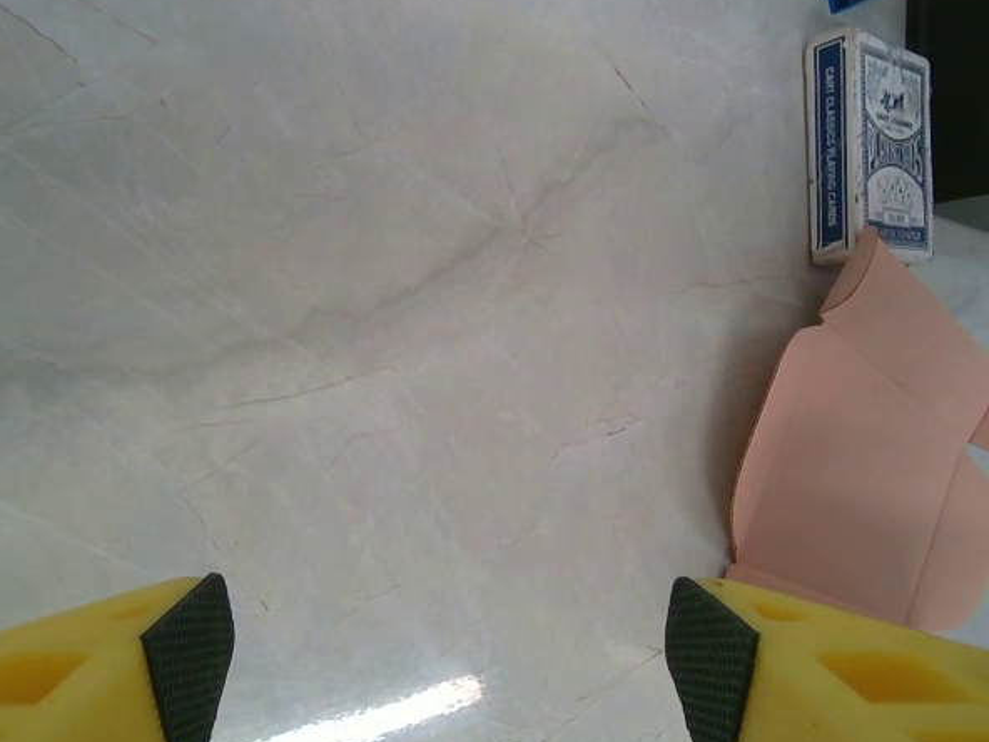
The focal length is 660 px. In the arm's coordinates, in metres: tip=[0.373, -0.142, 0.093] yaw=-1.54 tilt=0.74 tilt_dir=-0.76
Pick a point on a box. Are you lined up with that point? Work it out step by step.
Box: at (856, 462)
Where the gripper would land if lowered vertically: (278, 526)
Error right in the image ≈ 0.247 m
Error up in the image ≈ 0.000 m
Image right, in the arm's axes = (cos(yaw), sin(yaw)) = (cos(-1.54), sin(-1.54)) = (0.031, -1.000)
Image up, in the arm's axes = (-sin(yaw), cos(yaw)) = (1.000, 0.031)
Move = error right × image right + error up × image up = 0.247 × (0.031, -1.000) + 0.000 × (1.000, 0.031) = (0.008, -0.247) m
Target = tip + move = (0.373, -0.142) + (0.008, -0.247) = (0.381, -0.389) m
Length of the move = √(0.008² + (-0.247)²) = 0.247 m
Lined up (within 0.02 m)? 0.247 ≥ 0.02, so no
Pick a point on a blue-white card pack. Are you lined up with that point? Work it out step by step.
Blue-white card pack: at (869, 146)
Where the gripper would land if lowered vertically: (278, 526)
Error right in the image ≈ 0.230 m
Error up in the image ≈ 0.128 m
Image right, in the arm's axes = (cos(yaw), sin(yaw)) = (cos(-1.54), sin(-1.54)) = (0.031, -1.000)
Image up, in the arm's axes = (-sin(yaw), cos(yaw)) = (1.000, 0.031)
Move = error right × image right + error up × image up = 0.230 × (0.031, -1.000) + 0.128 × (1.000, 0.031) = (0.135, -0.226) m
Target = tip + move = (0.373, -0.142) + (0.135, -0.226) = (0.508, -0.368) m
Length of the move = √(0.135² + (-0.226)²) = 0.263 m
Lined up (within 0.02 m)? 0.263 ≥ 0.02, so no
